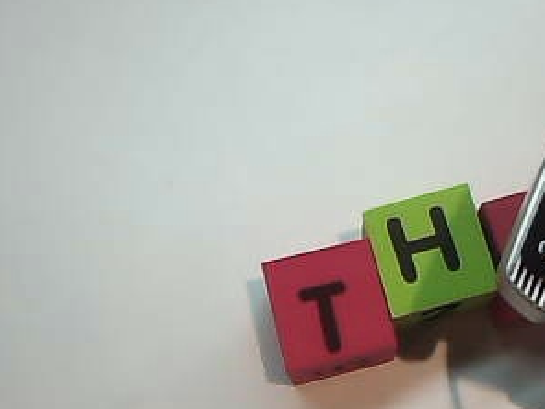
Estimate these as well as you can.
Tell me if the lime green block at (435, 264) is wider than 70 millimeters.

no

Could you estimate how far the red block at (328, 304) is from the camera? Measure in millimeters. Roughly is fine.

about 367 millimeters

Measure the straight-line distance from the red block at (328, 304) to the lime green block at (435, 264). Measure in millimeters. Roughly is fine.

about 51 millimeters

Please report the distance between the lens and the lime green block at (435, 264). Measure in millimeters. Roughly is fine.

about 371 millimeters

